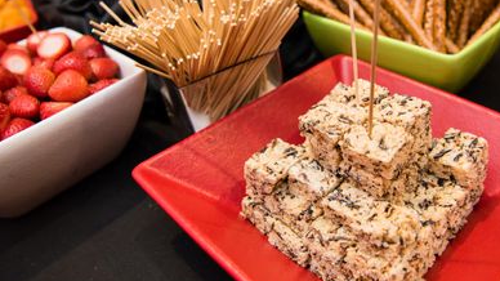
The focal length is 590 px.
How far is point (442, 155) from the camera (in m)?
0.41
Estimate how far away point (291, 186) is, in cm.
41.0
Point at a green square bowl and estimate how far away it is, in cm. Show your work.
Location: (414, 53)
Edges: (313, 40), (491, 56)
Size in pixels = sqrt((491 - 313)^2 + (56 - 40)^2) = 179 px
Physical size ≈ 15.1 cm
Depth = focal length * physical size / size in pixels = 590 * 15.1 / 179 = 49.8 cm
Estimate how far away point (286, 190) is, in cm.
41.2
